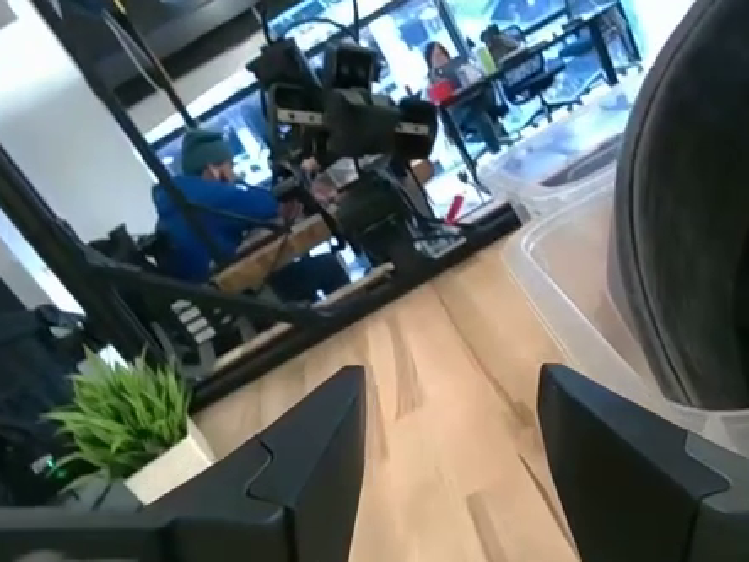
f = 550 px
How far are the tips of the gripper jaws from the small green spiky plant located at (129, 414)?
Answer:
447 millimetres
